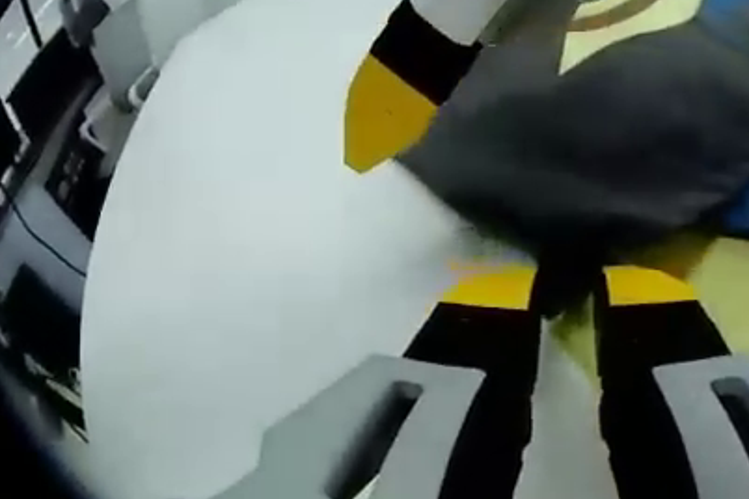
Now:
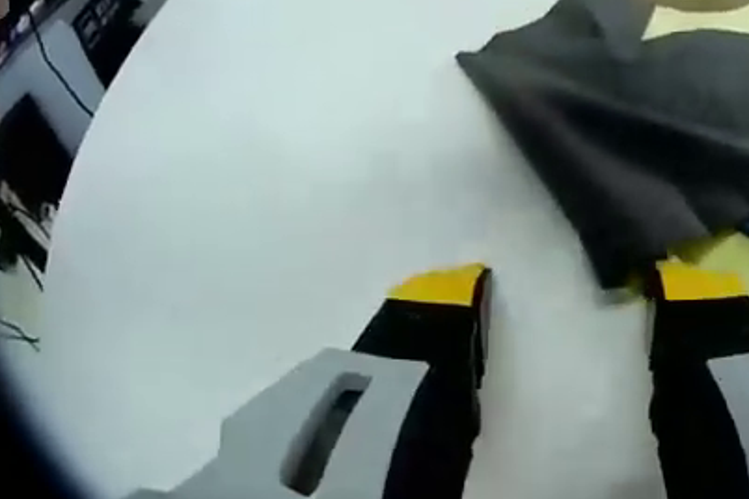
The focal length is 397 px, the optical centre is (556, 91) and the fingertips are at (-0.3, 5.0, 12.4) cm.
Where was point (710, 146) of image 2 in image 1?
[655, 153]
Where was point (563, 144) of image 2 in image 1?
[508, 198]
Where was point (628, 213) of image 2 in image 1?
[592, 244]
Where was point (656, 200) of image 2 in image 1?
[615, 223]
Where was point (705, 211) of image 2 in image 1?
[665, 219]
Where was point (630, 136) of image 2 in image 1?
[574, 170]
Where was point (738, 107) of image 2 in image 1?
[672, 106]
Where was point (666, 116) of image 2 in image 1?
[603, 139]
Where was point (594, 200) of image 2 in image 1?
[556, 242]
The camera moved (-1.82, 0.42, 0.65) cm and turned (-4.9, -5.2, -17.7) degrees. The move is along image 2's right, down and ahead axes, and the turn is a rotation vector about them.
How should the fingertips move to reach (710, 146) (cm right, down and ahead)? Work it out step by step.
Match in image 1: (655, 153)
Lens distortion: too large to triangulate
Estimated depth: about 16.6 cm
Right of the camera: about 6.8 cm
Down from the camera: about 2.4 cm
From the fingertips = (right, down, depth) - fingertips = (6.8, 2.4, 16.6) - (-0.3, 5.0, 12.4) = (7.1, -2.6, 4.2) cm
Between the fingers? no
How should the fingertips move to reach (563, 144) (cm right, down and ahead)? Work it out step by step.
Match in image 1: (508, 198)
Lens distortion: small
With the camera's turn undone = (508, 198) rotated by (4.9, 5.2, 17.7) degrees = (520, 148)
Parallax in x = 520 - 563 = -43 px
Pixels from centre = 520 - 556 = -36 px
Depth = (focal length * move right - pixels from centre * move ahead) / parallax = (397 * (-1.82) - (-36) * 0.65) / (-43) = (-722.54 - (-23.4)) / (-43) = -699.14 / (-43) = 16.3 cm
Right of the camera = (x - centre x) * depth / focal length = (563 - 556) * 16.3 / 397 = 0.3 cm
Down from the camera = (y - centre y) * depth / focal length = (144 - 91) * 16.3 / 397 = 2.2 cm
From the fingertips = (right, down, depth) - fingertips = (0.3, 2.2, 16.3) - (-0.3, 5.0, 12.4) = (0.6, -2.8, 3.9) cm
Between the fingers? no
